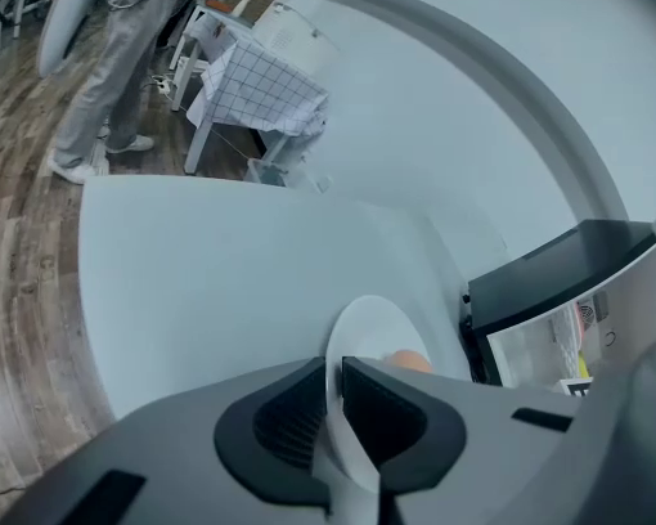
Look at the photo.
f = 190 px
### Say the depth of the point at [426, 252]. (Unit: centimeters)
Close to 45.3 cm.

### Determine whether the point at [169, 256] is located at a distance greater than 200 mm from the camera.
no

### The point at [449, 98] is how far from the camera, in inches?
25.3 in, roughly.

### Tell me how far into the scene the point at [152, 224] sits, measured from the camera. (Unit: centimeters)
About 8.1 cm.

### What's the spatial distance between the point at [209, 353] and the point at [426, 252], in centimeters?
Around 48.5 cm, point to point.

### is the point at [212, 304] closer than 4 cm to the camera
no

